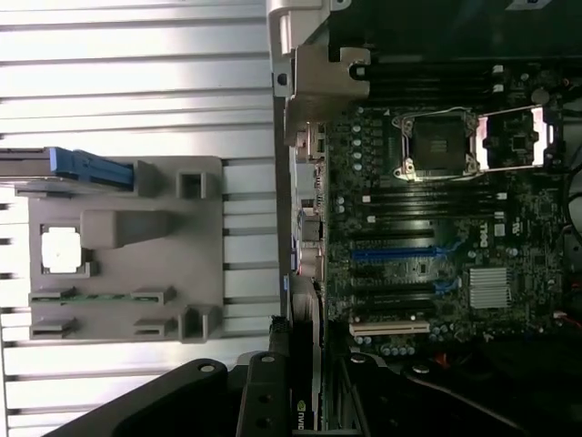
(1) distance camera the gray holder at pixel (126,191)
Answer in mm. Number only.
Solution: 366
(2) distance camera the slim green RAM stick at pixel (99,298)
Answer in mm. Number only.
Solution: 389
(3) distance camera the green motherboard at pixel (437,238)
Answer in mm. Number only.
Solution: 397
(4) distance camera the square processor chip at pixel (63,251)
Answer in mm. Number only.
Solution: 386
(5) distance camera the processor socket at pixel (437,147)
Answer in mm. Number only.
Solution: 392
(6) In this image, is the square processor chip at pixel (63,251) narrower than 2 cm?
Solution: no
